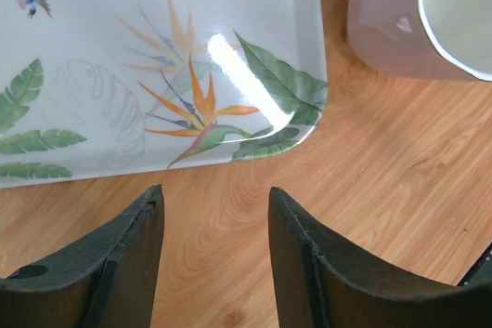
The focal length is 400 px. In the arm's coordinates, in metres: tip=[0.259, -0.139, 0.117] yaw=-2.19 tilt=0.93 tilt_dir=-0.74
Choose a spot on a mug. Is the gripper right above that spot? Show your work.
Mug: pixel (475, 0)
Spot straight below the gripper: (187, 179)
Gap right in the image: about 0.152 m
Gap up in the image: about 0.105 m
Image right, in the arm's axes = (cos(yaw), sin(yaw)) = (cos(-2.19), sin(-2.19)) = (-0.580, -0.814)
Image up, in the arm's axes = (-sin(yaw), cos(yaw)) = (0.814, -0.580)
Move = gap right * image right + gap up * image up = 0.152 * (-0.580, -0.814) + 0.105 * (0.814, -0.580) = (-0.003, -0.185) m
New position = tip + move = (0.259, -0.139) + (-0.003, -0.185) = (0.256, -0.324) m
Length of the move = sqrt((-0.003)^2 + (-0.185)^2) = 0.185 m
Lined up (within 0.02 m)? 0.185 >= 0.02, so no
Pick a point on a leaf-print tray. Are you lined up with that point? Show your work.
Leaf-print tray: pixel (131, 31)
Spot straight below the gripper: (187, 179)
Gap right in the image: about -0.037 m
Gap up in the image: about 0.092 m
Image right, in the arm's axes = (cos(yaw), sin(yaw)) = (cos(-2.19), sin(-2.19)) = (-0.580, -0.814)
Image up, in the arm's axes = (-sin(yaw), cos(yaw)) = (0.814, -0.580)
Move = gap right * image right + gap up * image up = -0.037 * (-0.580, -0.814) + 0.092 * (0.814, -0.580) = (0.096, -0.023) m
New position = tip + move = (0.259, -0.139) + (0.096, -0.023) = (0.355, -0.162) m
Length of the move = sqrt(0.096^2 + (-0.023)^2) = 0.099 m
Lined up (within 0.02 m)? 0.099 >= 0.02, so no
